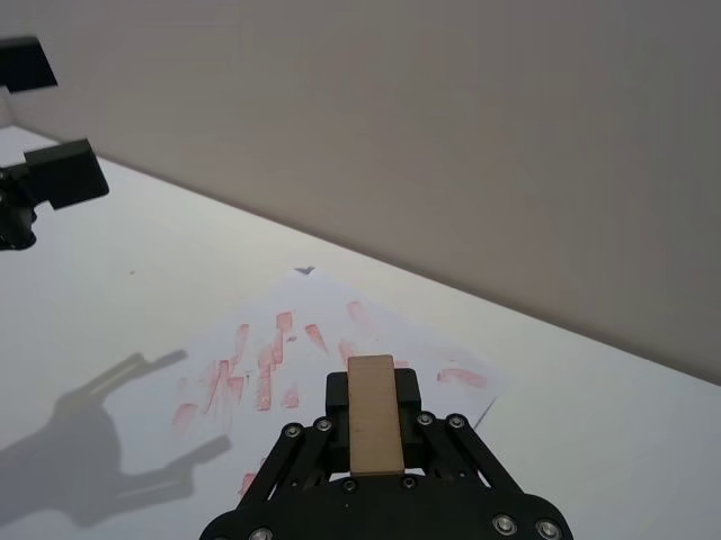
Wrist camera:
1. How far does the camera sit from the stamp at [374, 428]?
14.2 cm.
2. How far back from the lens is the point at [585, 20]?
28.9 cm.
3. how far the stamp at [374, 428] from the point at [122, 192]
50.1 cm.
